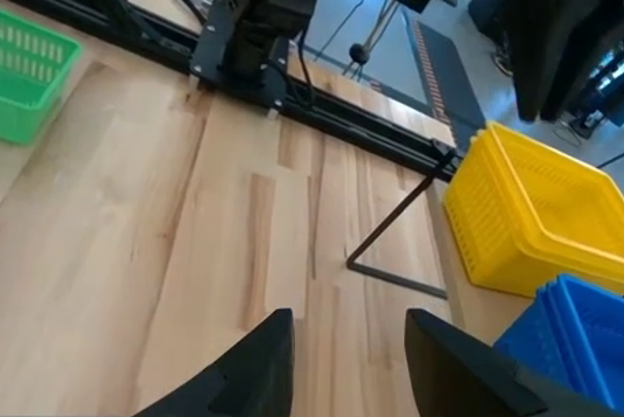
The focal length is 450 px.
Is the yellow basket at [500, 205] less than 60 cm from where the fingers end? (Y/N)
Y
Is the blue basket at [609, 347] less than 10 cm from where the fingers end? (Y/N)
N
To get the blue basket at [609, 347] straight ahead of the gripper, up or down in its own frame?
down
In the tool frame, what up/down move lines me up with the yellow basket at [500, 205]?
down 2.3 cm
